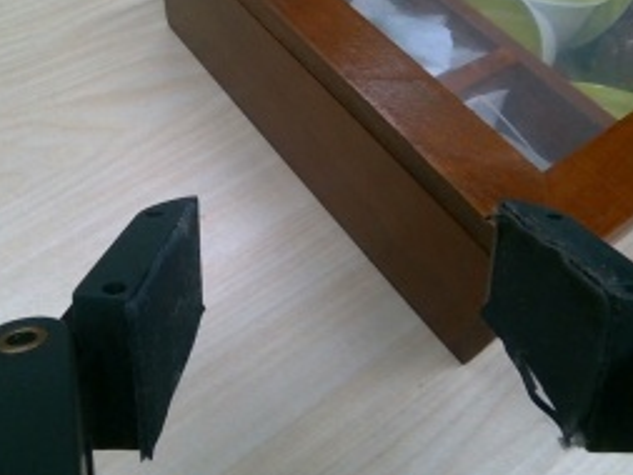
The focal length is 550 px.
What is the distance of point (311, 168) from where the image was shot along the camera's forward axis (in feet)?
0.63

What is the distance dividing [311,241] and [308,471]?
2.92 inches

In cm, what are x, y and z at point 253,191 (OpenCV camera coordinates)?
(-2.3, -1.7, 20.0)

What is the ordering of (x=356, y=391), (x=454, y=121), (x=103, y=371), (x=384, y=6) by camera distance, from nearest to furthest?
(x=103, y=371)
(x=454, y=121)
(x=356, y=391)
(x=384, y=6)

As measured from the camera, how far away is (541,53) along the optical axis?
7.22 inches

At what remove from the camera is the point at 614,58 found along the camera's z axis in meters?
0.20

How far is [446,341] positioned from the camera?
173 millimetres

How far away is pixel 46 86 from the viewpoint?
0.22 metres

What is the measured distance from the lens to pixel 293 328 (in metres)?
0.17

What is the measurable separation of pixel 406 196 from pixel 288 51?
59 mm

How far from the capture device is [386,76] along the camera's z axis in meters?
0.15

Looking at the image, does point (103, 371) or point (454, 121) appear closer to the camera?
point (103, 371)

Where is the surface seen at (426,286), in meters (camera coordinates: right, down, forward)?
(0.033, 0.015, 0.167)

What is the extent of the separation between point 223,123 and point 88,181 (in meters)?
0.06

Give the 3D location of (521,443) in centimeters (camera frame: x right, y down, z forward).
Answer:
(6.0, 6.1, 16.4)

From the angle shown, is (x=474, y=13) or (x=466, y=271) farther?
(x=474, y=13)

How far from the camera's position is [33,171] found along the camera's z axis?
0.637ft

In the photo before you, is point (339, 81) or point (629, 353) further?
point (339, 81)

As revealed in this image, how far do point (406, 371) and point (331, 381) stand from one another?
0.078 feet

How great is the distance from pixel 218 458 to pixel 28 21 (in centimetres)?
20.6

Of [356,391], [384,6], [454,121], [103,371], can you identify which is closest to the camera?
[103,371]

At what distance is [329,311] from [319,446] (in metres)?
0.04

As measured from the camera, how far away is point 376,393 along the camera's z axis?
0.17 metres
